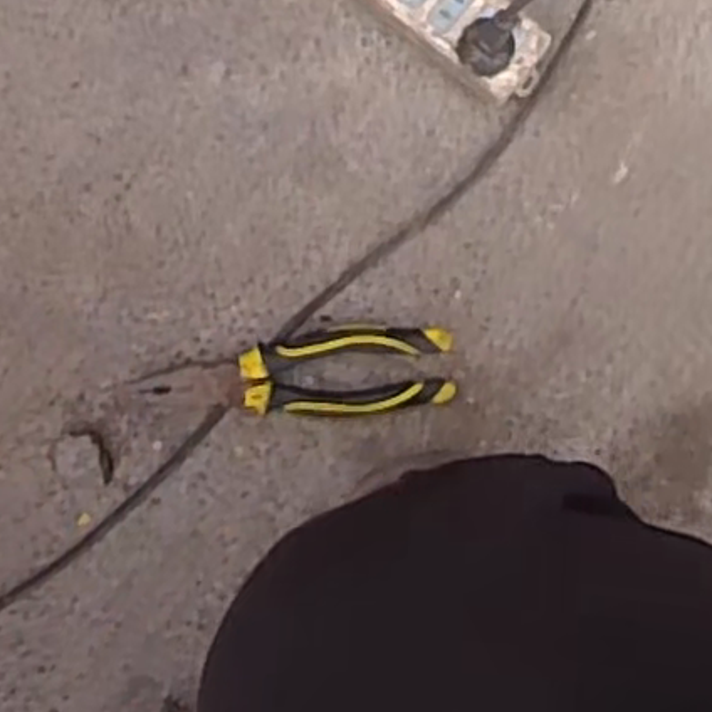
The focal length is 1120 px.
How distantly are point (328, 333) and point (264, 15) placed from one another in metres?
0.208

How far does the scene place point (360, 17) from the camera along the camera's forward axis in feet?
2.333

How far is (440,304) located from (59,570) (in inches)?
11.78

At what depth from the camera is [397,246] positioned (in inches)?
28.49

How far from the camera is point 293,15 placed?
712 millimetres

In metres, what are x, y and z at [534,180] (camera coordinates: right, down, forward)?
(0.116, -0.114, 0.723)

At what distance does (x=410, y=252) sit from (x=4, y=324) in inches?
10.48

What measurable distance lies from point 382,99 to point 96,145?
186mm

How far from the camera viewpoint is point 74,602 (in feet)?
2.423

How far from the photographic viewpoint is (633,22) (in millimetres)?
721

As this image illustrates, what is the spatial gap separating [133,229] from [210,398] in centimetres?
12.1

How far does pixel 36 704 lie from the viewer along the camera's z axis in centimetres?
73.6

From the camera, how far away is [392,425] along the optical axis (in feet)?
2.406

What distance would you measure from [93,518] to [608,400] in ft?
1.117

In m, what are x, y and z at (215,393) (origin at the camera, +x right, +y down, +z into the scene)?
(-0.088, 0.024, 0.709)

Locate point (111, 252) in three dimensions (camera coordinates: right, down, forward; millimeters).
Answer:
(-158, -67, 722)

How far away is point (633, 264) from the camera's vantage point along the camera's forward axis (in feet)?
2.386

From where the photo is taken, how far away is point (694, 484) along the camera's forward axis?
2.405ft
